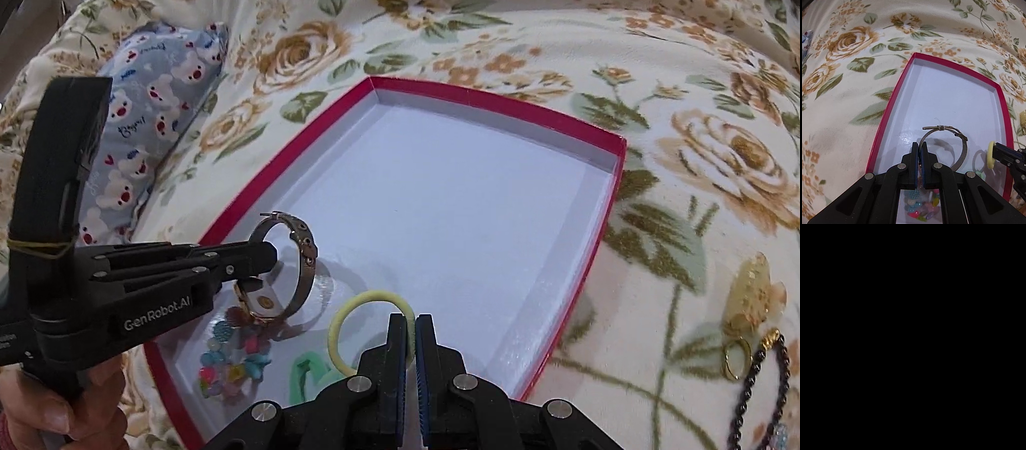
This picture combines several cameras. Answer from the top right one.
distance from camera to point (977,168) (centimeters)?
12.3cm
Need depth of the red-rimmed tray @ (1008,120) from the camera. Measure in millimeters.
144mm
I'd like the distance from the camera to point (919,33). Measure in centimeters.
27.8cm
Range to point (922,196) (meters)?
0.098m
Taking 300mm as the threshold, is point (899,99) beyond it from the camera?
no
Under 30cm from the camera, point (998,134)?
yes
